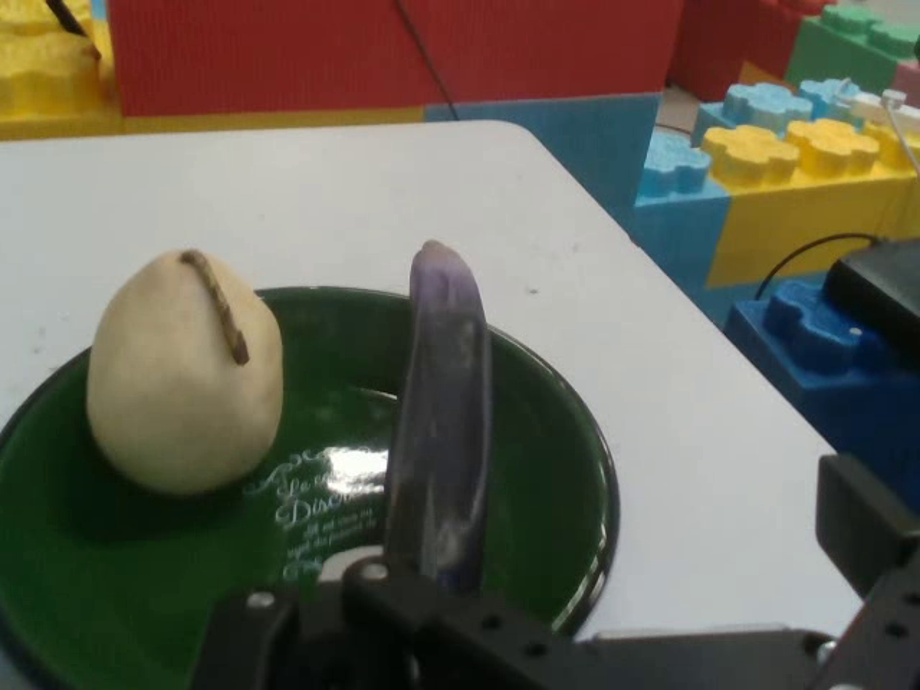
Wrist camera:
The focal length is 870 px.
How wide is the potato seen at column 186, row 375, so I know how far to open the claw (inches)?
approximately 2.6 inches

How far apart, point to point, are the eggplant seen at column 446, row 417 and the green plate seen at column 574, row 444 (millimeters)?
approximately 59 millimeters

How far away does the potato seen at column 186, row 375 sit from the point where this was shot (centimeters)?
approximately 29.4 centimeters

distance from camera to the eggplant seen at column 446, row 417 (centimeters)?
approximately 31.5 centimeters

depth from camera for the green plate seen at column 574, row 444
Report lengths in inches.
approximately 13.5 inches

